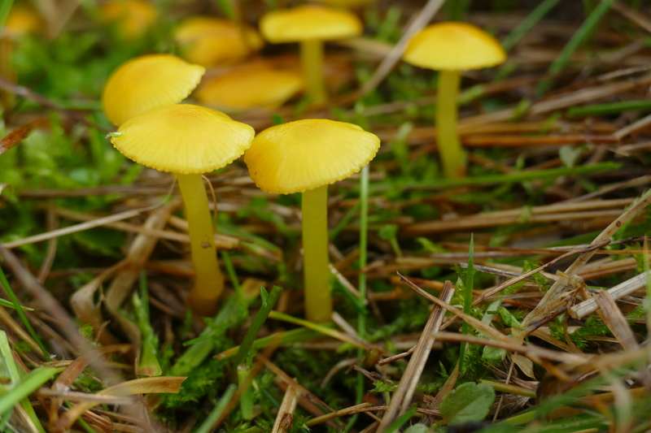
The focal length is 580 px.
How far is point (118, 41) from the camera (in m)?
0.232
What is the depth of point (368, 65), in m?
0.227
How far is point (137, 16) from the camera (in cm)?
23.3
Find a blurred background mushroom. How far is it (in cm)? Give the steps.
Pixel: (251, 87)
Opposite edges: (194, 94), (303, 81)
Size in pixels = sqrt((303 - 194)^2 + (94 - 81)^2) = 110 px
True size ≈ 3.9 cm
Depth = focal length * true size / size in pixels = 580 * 3.9 / 110 = 20.6 cm
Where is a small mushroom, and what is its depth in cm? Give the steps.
Pixel: (189, 159)
Opposite edges: (174, 106), (213, 313)
Size in pixels = sqrt((213 - 174)^2 + (313 - 106)^2) = 211 px
True size ≈ 4.3 cm
Depth = focal length * true size / size in pixels = 580 * 4.3 / 211 = 11.8 cm
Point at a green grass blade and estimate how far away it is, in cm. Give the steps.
Pixel: (506, 177)
Opposite edges: (372, 189), (621, 165)
Size in pixels = sqrt((621 - 372)^2 + (189 - 165)^2) = 250 px
True size ≈ 6.8 cm
Depth = focal length * true size / size in pixels = 580 * 6.8 / 250 = 15.8 cm
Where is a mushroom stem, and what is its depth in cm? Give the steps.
Pixel: (201, 246)
Opposite edges: (193, 175), (209, 314)
Size in pixels = sqrt((209 - 193)^2 + (314 - 175)^2) = 140 px
True size ≈ 3.4 cm
Depth = focal length * true size / size in pixels = 580 * 3.4 / 140 = 14.1 cm
